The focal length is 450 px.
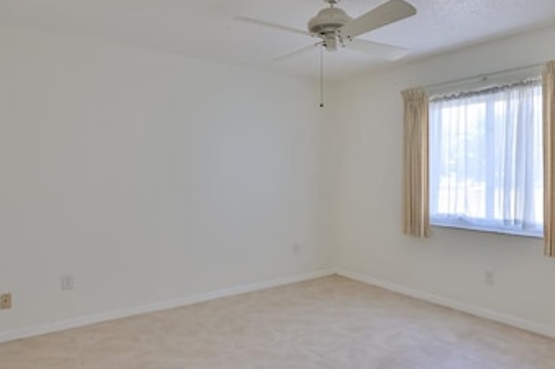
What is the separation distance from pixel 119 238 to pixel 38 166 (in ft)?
2.85

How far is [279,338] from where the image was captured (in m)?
3.45

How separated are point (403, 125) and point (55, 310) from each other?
3560mm

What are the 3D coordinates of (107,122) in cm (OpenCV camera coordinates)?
(-144, -54, 399)

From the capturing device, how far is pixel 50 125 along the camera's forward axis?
3753 mm

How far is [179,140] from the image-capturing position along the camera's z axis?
4.35 metres

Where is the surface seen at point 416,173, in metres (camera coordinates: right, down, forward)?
(1.37, -0.11, 4.27)

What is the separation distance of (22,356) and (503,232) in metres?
3.72

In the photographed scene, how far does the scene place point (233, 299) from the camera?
4515 mm

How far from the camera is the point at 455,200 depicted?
3.98 m

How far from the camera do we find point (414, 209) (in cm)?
431

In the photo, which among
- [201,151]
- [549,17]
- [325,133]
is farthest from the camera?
[325,133]

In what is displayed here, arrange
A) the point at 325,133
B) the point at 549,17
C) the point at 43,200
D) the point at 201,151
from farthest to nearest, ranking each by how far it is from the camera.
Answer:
the point at 325,133
the point at 201,151
the point at 43,200
the point at 549,17

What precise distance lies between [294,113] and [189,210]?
1.64m

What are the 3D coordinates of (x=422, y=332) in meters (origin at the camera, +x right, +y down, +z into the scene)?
(1.17, 1.18, 3.50)

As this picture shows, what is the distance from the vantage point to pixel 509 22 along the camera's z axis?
10.4ft

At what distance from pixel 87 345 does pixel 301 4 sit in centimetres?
287

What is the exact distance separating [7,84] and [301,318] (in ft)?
9.79

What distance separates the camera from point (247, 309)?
420 cm

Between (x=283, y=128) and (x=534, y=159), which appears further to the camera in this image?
(x=283, y=128)

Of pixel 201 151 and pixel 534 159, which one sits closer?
pixel 534 159

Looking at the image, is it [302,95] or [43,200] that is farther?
[302,95]

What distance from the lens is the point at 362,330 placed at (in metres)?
3.57
